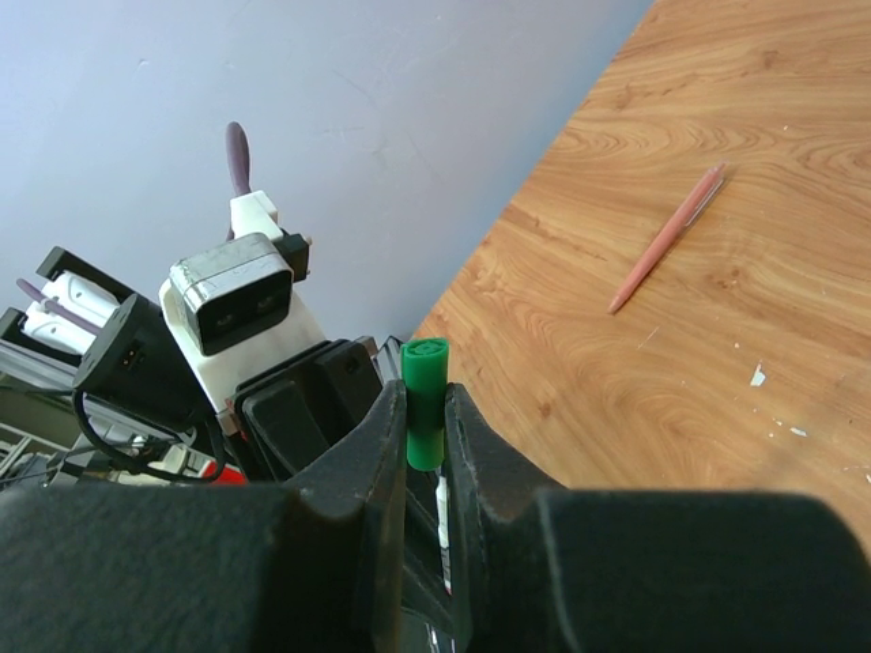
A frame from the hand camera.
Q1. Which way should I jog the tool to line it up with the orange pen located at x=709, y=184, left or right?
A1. right

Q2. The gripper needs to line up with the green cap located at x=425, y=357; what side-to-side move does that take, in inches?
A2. right: 0.2

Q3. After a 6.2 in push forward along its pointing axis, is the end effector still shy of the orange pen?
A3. yes

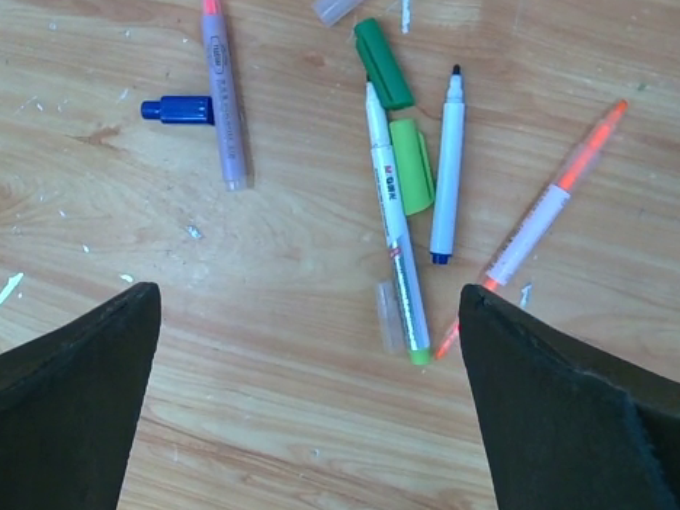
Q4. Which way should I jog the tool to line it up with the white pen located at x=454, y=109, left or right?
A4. right

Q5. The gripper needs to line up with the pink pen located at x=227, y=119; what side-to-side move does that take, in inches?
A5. left: 1.3

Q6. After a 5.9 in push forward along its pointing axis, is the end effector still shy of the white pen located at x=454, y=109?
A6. no

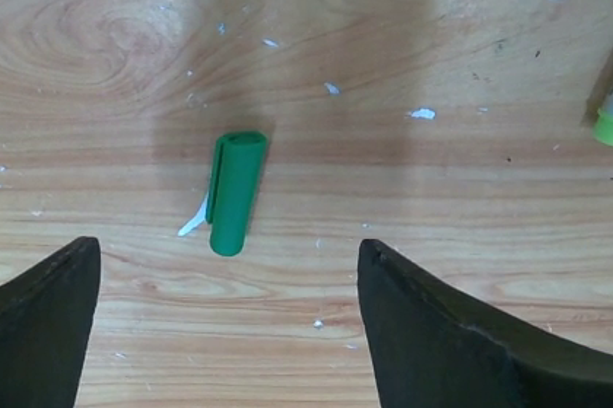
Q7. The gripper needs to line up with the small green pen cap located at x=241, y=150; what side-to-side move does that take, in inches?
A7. right: 0.4

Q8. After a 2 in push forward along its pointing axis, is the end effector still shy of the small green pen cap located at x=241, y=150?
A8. no

